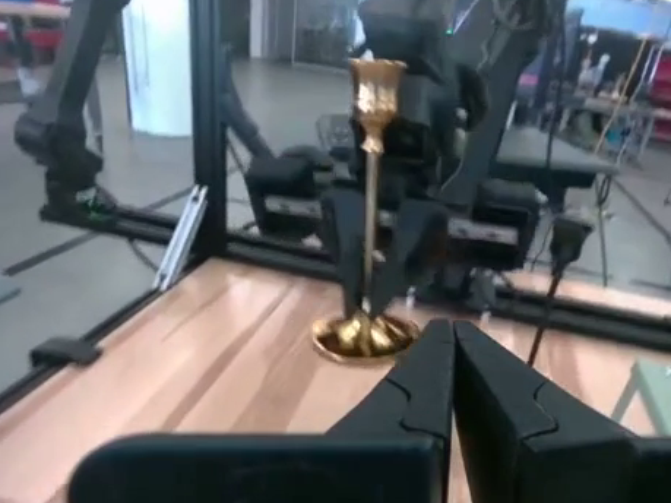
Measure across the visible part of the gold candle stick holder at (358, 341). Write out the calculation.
Physical span: about 16.0 cm
Opposite edges: (365, 60), (365, 363)
Apparent span = 363 - 60 = 303 px
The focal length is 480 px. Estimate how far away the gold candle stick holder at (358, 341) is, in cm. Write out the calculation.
Distance from the camera = focal length * physical span / apparent span = 480 * 16.0 / 303 = 25.3 cm
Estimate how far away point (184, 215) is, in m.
0.64
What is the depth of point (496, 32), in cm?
46.5
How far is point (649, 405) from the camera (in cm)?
33.0
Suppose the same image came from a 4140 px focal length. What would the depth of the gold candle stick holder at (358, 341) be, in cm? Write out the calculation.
Distance from the camera = focal length * physical span / apparent span = 4140 * 16.0 / 303 = 218.6 cm
